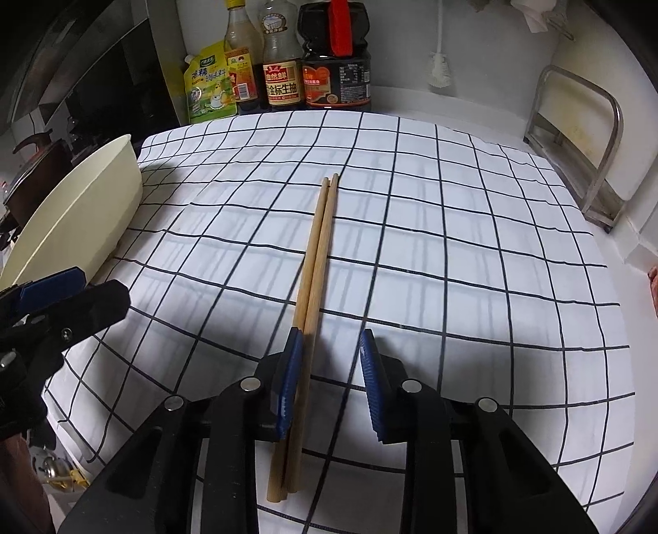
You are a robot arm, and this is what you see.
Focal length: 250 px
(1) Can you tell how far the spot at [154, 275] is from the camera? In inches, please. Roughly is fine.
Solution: Roughly 7 in.
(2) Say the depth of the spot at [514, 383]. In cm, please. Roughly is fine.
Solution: Roughly 11 cm.
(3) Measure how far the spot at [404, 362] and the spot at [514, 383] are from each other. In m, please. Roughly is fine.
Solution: Roughly 0.07 m.
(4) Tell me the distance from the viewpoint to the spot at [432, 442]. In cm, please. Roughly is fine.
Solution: Roughly 5 cm.
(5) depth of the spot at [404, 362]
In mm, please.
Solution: Roughly 125 mm.
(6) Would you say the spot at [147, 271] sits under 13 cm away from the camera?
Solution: No.
